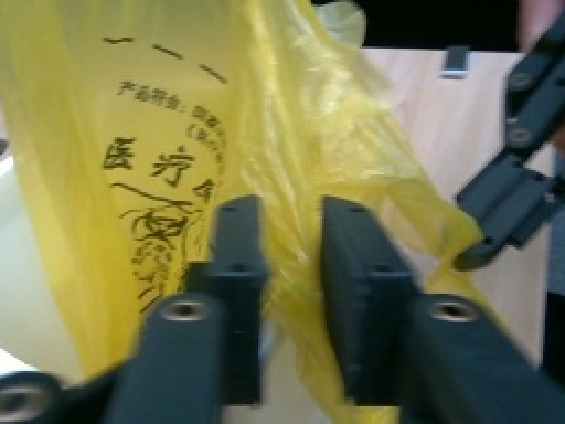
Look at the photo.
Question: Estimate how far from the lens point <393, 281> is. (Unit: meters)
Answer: Somewhere near 0.078 meters.

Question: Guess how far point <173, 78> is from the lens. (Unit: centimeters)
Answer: It's roughly 14.0 centimeters from the lens.

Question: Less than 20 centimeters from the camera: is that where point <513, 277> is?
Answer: no

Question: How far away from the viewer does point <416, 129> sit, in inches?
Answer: About 16.1 inches from the camera.

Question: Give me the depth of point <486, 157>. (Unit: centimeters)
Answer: That's 37.1 centimeters.

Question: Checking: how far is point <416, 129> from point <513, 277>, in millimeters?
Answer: About 161 millimeters, straight-line.

